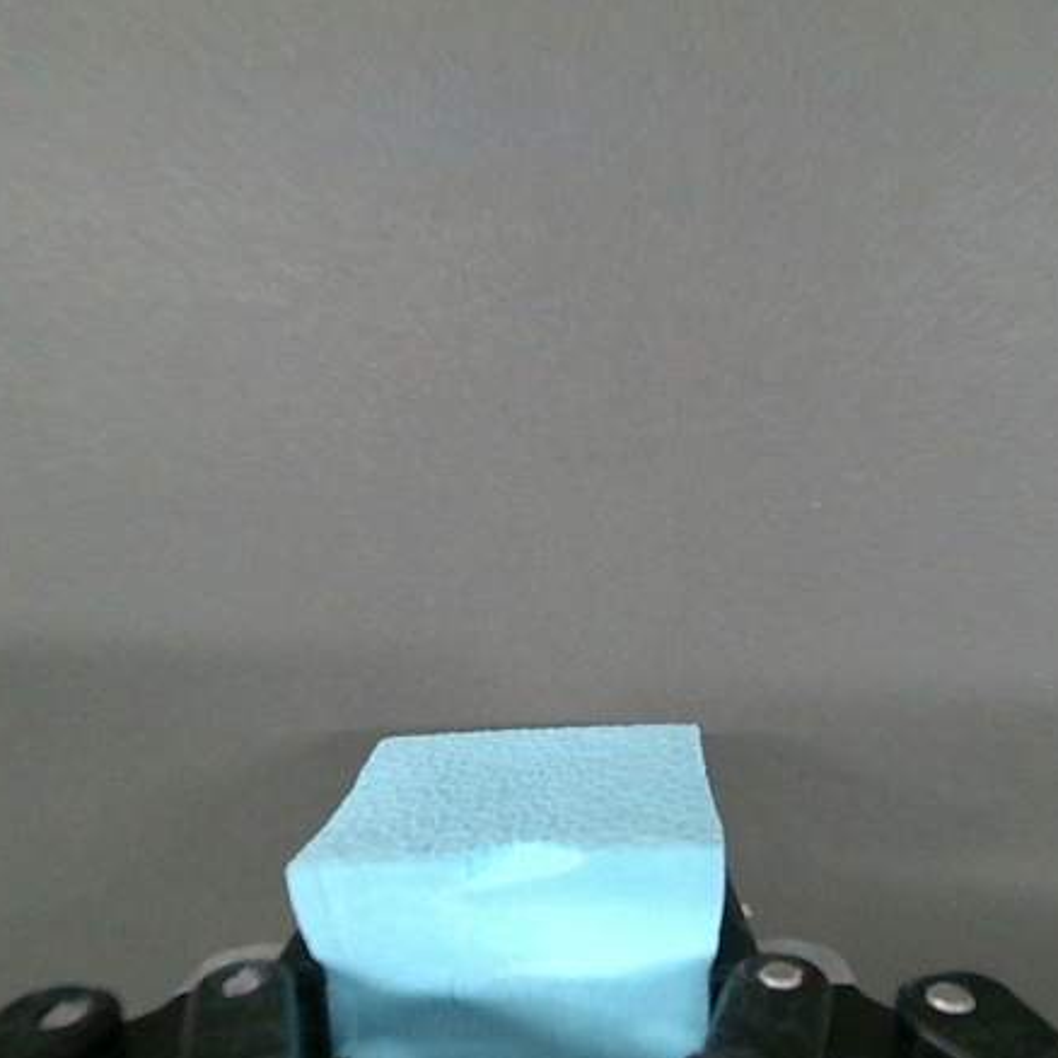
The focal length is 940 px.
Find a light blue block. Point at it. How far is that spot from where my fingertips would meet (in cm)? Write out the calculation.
Where the fingertips would meet: at (538, 936), depth: about 16.4 cm
Light blue block: at (506, 899), depth: about 12.7 cm
Ahead = object depth - fingertip depth = 12.7 - 16.4 = -3.7 cm
Right of the fingertips: about -0.2 cm
Down from the fingertips: about -1.9 cm
Total distance = sqrt(ahead^2 + right^2 + down^2) = sqrt((-3.7)^2 + (-0.2)^2 + (-1.9)^2) = 4.2 cm
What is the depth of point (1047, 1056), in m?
0.098
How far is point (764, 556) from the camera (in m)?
0.197
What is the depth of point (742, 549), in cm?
19.7
